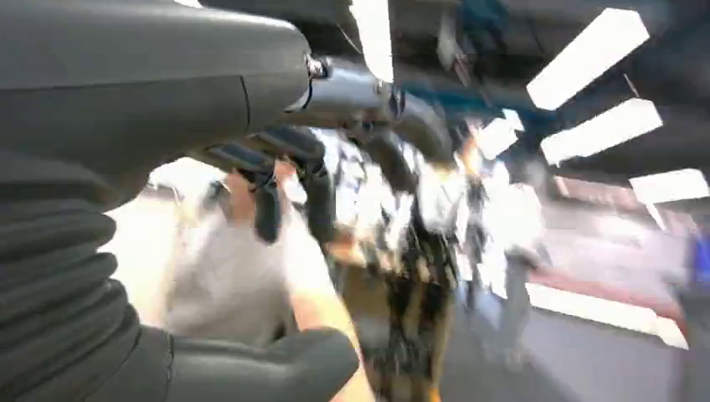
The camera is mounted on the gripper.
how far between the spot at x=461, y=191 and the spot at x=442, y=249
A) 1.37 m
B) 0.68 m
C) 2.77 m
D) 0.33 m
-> D
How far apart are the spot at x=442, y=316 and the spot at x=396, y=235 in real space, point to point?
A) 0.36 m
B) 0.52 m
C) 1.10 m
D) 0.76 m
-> B
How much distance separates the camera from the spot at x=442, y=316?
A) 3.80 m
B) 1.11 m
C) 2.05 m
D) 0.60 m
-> C
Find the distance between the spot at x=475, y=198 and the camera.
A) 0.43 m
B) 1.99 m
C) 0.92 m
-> B
